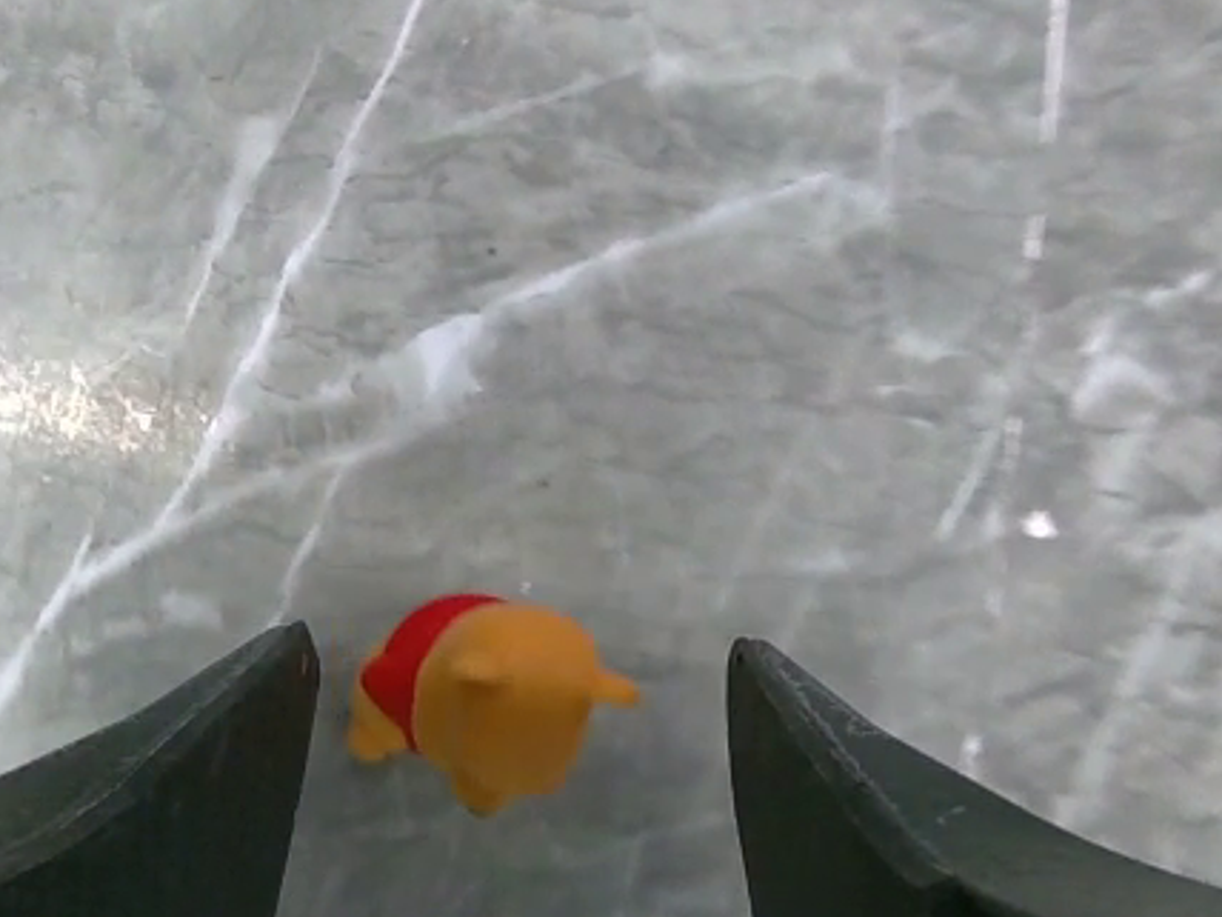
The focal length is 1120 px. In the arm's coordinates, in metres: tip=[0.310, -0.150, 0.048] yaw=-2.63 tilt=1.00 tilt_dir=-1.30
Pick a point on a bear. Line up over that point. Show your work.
Bear: pixel (481, 698)
Spot straight below the gripper: (516, 660)
Error right in the picture: about -0.008 m
Error up in the picture: about -0.005 m
Picture right, in the arm's axes = (cos(yaw), sin(yaw)) = (cos(-2.63), sin(-2.63)) = (-0.872, -0.490)
Picture up, in the arm's axes = (-sin(yaw), cos(yaw)) = (0.490, -0.872)
Move = error right * picture right + error up * picture up = -0.008 * (-0.872, -0.490) + (-0.005) * (0.490, -0.872) = (0.005, 0.008) m
New position = tip + move = (0.310, -0.150) + (0.005, 0.008) = (0.315, -0.142) m
Distance to move = sqrt(0.005^2 + 0.008^2) = 0.009 m
Lined up already (within 0.02 m)? 0.009 < 0.02, so yes
